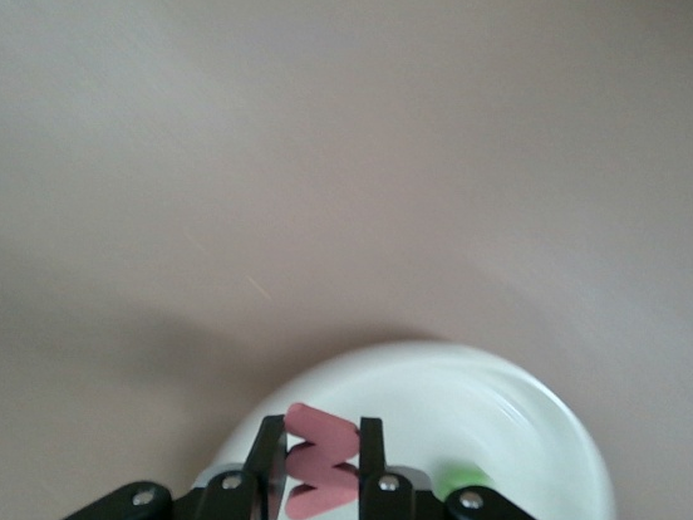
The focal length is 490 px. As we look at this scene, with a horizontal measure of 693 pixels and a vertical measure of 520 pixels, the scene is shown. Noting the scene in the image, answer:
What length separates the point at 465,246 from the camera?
23.6 cm

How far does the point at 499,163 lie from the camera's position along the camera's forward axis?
0.775 ft

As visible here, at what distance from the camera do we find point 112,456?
0.714 ft

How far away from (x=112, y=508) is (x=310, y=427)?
0.059m

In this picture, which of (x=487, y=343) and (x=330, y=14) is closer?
(x=330, y=14)

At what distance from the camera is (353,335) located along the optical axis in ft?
0.756

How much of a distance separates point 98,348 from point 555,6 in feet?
0.875

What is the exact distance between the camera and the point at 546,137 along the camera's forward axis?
239 mm

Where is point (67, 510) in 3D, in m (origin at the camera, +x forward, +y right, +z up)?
(0.217, -0.126, -0.113)

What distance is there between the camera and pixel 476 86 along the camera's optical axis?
0.232 metres

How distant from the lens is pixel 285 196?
0.221m

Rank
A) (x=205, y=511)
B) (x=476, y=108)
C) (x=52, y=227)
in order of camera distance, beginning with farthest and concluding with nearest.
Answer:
(x=476, y=108)
(x=52, y=227)
(x=205, y=511)

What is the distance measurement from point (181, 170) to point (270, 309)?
0.073m

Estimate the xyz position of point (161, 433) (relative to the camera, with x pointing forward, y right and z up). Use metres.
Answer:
(0.220, -0.084, -0.079)

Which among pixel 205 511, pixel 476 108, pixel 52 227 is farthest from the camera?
pixel 476 108

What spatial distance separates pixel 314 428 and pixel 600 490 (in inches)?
7.87

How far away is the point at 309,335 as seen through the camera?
227mm

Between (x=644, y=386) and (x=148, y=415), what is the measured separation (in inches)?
10.09

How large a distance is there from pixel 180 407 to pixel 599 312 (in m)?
0.215

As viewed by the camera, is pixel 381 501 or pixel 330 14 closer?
pixel 381 501

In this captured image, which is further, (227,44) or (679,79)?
(679,79)

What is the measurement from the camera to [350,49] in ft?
0.725

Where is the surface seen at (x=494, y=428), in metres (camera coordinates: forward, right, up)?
(0.236, 0.073, -0.083)
